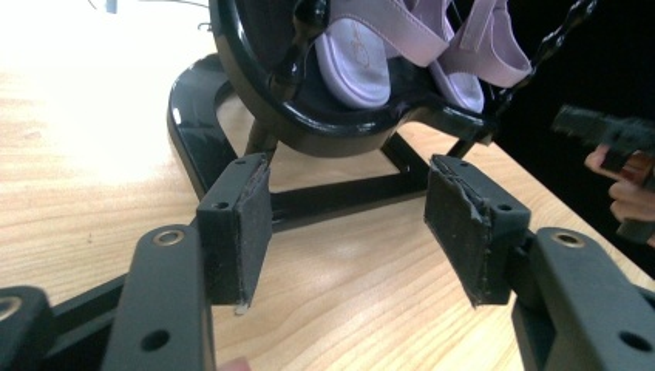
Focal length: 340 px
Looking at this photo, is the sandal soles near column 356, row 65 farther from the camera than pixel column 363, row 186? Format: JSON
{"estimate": false}
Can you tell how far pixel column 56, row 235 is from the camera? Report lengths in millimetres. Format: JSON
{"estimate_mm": 177}
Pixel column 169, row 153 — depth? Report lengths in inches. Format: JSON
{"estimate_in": 9.9}
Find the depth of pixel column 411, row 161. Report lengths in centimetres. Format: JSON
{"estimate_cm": 38.7}
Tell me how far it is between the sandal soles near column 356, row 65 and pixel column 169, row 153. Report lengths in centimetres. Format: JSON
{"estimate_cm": 15.5}
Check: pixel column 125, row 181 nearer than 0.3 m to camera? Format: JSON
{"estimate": true}
